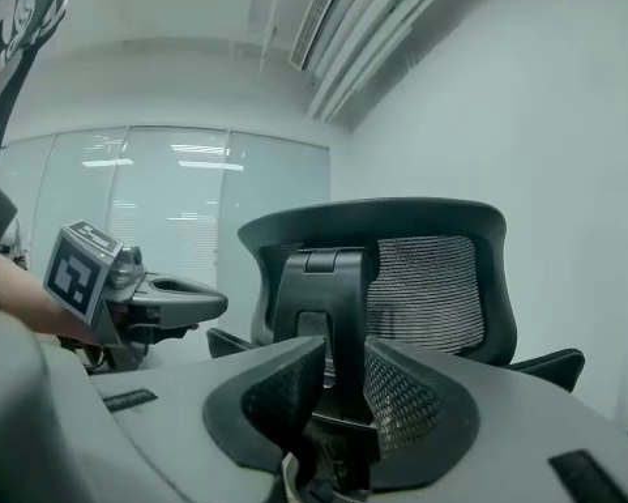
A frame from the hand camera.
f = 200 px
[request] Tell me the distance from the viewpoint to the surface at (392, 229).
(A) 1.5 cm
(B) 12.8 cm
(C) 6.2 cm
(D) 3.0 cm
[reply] B
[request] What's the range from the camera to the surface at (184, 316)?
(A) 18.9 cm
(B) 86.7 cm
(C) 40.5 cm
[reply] A
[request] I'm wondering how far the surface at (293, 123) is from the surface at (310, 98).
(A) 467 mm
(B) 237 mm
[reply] A
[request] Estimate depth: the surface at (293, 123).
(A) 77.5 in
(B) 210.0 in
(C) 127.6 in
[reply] A
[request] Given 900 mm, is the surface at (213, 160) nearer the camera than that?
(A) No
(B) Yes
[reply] A
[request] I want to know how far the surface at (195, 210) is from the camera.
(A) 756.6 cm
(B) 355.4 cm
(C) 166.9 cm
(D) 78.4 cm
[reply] C
